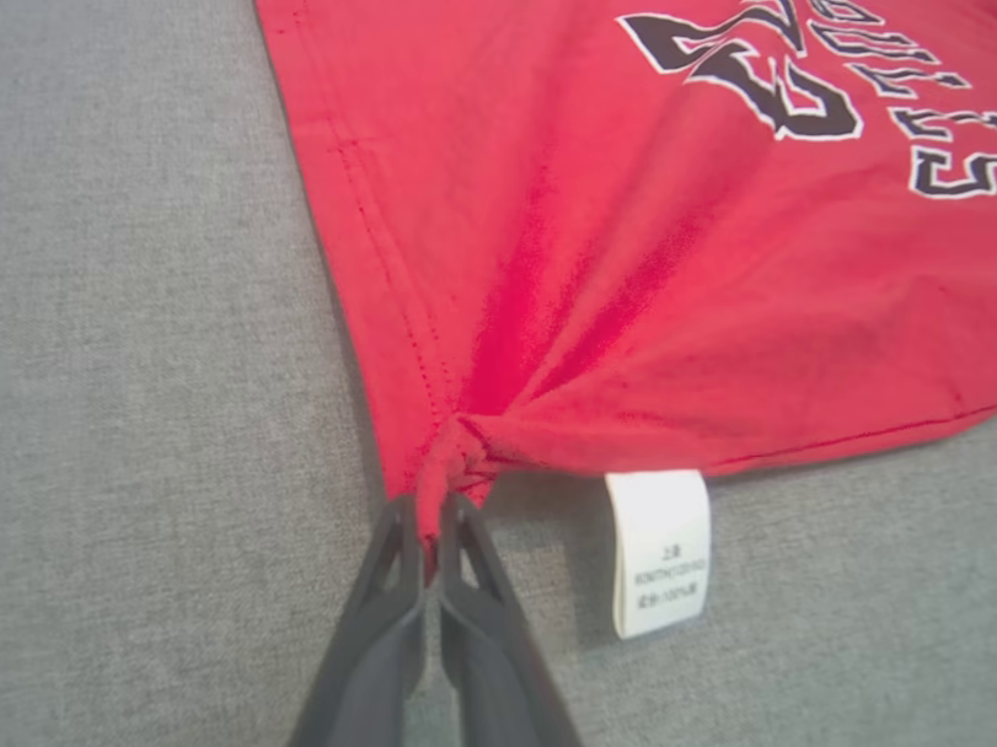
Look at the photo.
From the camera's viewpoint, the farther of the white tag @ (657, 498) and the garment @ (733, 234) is the garment.
